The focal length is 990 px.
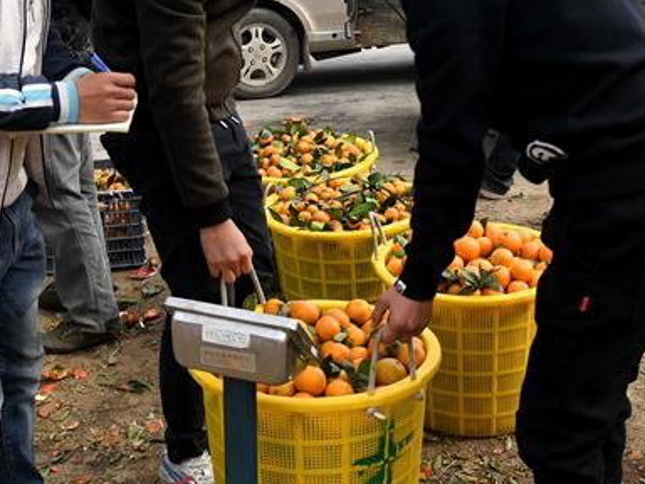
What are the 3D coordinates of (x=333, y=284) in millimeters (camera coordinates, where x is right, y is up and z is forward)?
(48, -190, 4497)

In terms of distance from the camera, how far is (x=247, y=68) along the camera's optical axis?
9.78 m

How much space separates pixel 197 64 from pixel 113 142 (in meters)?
0.50

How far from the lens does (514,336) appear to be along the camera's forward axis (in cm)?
369

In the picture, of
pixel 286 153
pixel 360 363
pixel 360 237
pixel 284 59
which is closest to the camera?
pixel 360 363

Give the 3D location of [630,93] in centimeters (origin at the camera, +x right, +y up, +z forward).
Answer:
(72, 35, 230)

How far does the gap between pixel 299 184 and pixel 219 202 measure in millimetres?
2053

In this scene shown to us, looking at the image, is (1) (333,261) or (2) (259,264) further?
(1) (333,261)

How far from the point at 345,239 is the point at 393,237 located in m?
0.32

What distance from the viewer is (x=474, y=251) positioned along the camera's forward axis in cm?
383

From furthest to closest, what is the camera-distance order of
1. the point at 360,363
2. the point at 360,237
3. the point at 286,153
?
the point at 286,153 → the point at 360,237 → the point at 360,363

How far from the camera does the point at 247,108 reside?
31.5ft

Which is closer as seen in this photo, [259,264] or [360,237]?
[259,264]

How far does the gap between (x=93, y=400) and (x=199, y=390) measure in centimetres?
100

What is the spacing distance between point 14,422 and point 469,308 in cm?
161

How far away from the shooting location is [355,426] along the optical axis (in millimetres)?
2800

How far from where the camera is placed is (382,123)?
8931mm

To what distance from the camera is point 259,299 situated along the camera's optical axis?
126 inches

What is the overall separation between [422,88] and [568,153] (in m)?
0.38

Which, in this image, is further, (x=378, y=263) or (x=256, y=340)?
(x=378, y=263)

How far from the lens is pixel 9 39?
2.39 m

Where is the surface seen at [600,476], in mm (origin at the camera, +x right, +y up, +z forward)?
(721, -605, 2632)

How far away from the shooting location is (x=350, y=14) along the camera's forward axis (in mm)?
7825
